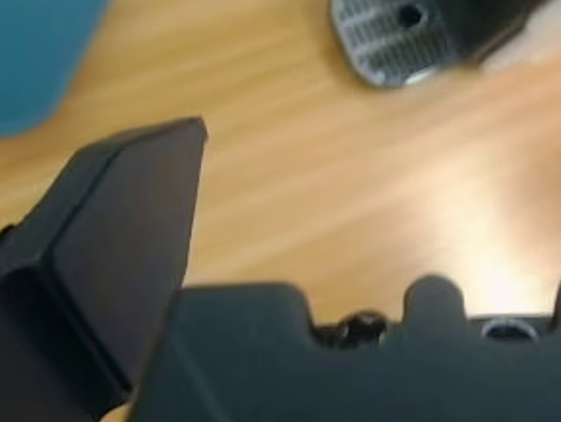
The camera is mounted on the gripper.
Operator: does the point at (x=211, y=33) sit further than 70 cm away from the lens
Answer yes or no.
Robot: no
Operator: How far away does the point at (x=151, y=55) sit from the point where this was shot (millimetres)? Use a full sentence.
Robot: The point at (x=151, y=55) sits 379 mm from the camera.
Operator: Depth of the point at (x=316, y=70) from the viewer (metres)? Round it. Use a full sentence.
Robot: The point at (x=316, y=70) is at a depth of 0.38 m.
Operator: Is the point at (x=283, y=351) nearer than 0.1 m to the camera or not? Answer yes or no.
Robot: yes
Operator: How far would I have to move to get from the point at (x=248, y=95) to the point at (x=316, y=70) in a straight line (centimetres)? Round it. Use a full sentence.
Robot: The 3D distance between the point at (x=248, y=95) and the point at (x=316, y=70) comes to 5 cm.
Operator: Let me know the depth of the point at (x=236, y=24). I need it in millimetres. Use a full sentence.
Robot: The distance from the camera to the point at (x=236, y=24) is 382 mm.
